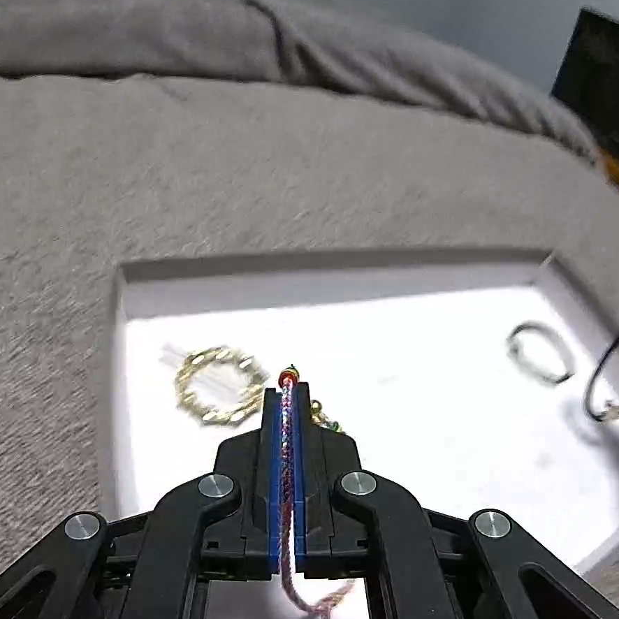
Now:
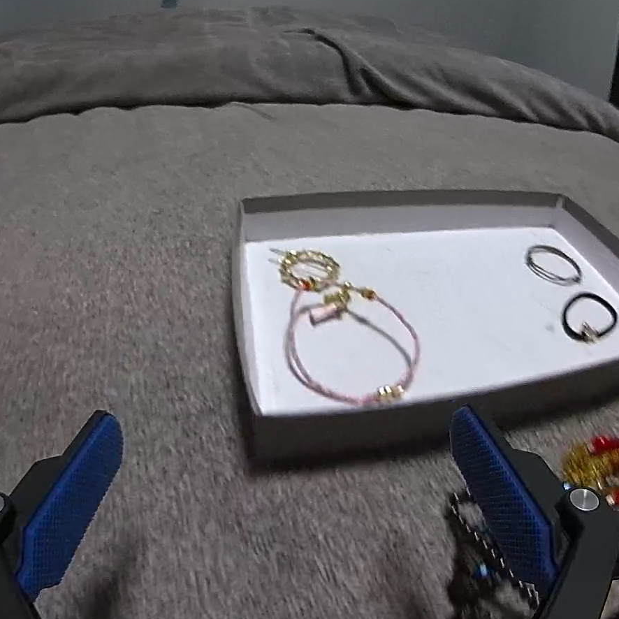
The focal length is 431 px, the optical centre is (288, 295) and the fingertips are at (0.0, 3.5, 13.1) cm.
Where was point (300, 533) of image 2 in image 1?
out of view
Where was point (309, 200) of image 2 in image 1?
[215, 265]
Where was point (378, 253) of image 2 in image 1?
[314, 341]
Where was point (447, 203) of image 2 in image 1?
[405, 264]
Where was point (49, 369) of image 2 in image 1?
out of view
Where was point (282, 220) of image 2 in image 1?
[179, 289]
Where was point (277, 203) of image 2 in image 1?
[172, 269]
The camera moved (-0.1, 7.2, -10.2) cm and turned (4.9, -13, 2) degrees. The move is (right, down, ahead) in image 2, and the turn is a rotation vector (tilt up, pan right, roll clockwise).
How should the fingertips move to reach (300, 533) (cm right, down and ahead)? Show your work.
In image 1: out of view, so can't triangulate
Depth by eye ≈ 14.9 cm
Right of the camera ≈ 0.5 cm
Down from the camera ≈ 9.2 cm
Offset = (right, down, depth) - fingertips = (0.5, 9.2, 14.9) - (0.0, 3.5, 13.1) = (0.5, 5.7, 1.8) cm
If I closed now, would that point be between the fingertips? no
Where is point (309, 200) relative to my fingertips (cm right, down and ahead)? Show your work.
In image 1: (215, 265)
Lens distortion: small
With the camera's turn undone = (215, 265) rotated by (-4.9, 13, -2) degrees = (313, 303)
Disparity in y = 303 - 200 = 103 px
Pixels from centre = 303 - 295 = 8 px
Depth = (focal length × move down - pixels from centre × move ahead) / disparity = (431 × 7.2 - 8 × (-10.2)) / 103 = (3103.2 - (-81.6)) / 103 = 3184.8 / 103 = 30.9 cm
Right of the camera = (x - centre x) × depth / focal length = (309 - 288) × 30.9 / 431 = 1.5 cm
Down from the camera = (y - centre y) × depth / focal length = (200 - 295) × 30.9 / 431 = -6.8 cm
Offset = (right, down, depth) - fingertips = (1.5, -6.8, 30.9) - (0.0, 3.5, 13.1) = (1.5, -10.3, 17.8) cm
If I closed now, would that point be between the fingertips? no
